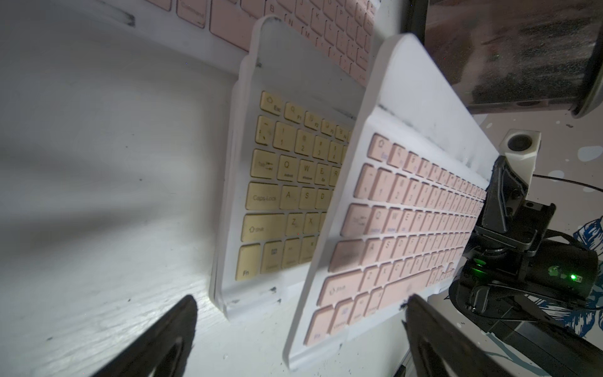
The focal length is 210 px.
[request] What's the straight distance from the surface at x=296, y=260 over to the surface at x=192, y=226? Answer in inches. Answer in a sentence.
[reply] The direct distance between the surface at x=296, y=260 and the surface at x=192, y=226 works out to 2.9 inches.
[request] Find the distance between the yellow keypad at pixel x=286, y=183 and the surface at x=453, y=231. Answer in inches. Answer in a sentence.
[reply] Measured point to point, the yellow keypad at pixel x=286, y=183 and the surface at x=453, y=231 are 6.4 inches apart.
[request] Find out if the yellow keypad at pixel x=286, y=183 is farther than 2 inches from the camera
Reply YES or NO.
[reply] YES.
